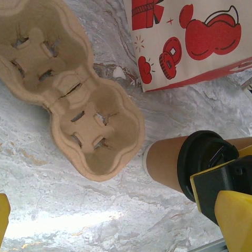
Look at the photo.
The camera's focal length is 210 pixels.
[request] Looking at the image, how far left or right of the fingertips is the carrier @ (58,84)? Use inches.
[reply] 2.1 inches left
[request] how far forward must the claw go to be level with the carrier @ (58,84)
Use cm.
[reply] 14.1 centimeters
